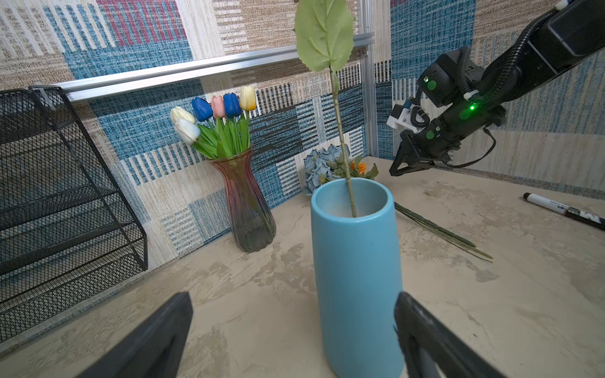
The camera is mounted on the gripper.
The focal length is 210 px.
The tall light-blue cylindrical vase @ (356,244), left or right of the fingertips, and how much (mm)?
Probably 50 mm right.
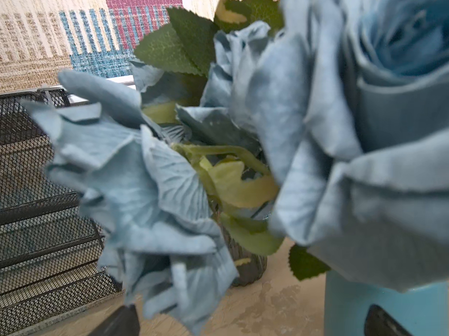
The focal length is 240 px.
The blue vase @ (419,307), left or right of the fingertips, and how much (mm)?
Probably 96 mm right.
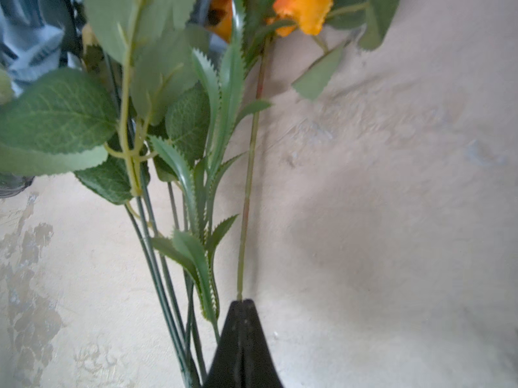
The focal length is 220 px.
The thin green stem @ (252,138), left or right of the fingertips, and how much (mm)?
Probably 6 mm right.
